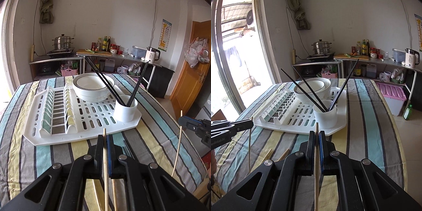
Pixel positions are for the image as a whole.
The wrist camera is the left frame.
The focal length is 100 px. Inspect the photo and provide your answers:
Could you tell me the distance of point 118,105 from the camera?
0.289m

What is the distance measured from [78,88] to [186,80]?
6.374ft

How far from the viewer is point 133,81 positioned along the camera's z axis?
0.609 meters

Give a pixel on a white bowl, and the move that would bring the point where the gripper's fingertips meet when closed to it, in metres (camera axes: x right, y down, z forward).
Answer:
[93, 92], offset (-0.036, -0.082, 0.178)

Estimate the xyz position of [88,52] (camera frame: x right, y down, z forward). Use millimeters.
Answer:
(-204, -654, 1098)

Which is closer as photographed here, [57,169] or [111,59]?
[57,169]

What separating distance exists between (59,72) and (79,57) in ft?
1.128

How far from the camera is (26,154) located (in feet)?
0.588

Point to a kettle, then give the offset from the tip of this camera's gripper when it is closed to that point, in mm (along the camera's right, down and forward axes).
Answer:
(152, 54), offset (649, -756, 1016)

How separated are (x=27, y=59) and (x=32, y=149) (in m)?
1.223

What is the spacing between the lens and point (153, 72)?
1319mm

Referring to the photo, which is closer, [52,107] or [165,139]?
[165,139]

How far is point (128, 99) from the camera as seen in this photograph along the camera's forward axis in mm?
324

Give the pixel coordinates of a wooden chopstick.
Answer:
[106, 170]

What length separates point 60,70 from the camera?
118.9cm

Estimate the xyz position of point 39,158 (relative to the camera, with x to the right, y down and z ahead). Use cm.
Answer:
(-16.5, 13.1, 18.2)

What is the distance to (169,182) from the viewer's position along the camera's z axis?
4.3cm

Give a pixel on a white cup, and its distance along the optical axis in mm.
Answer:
(126, 112), 283 mm

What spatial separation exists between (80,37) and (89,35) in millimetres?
130

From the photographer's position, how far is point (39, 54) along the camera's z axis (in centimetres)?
112.1

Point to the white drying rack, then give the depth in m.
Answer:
[81,134], 0.254 m

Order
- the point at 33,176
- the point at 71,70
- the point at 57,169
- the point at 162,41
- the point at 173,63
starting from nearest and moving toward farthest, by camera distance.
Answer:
the point at 57,169 → the point at 33,176 → the point at 71,70 → the point at 162,41 → the point at 173,63
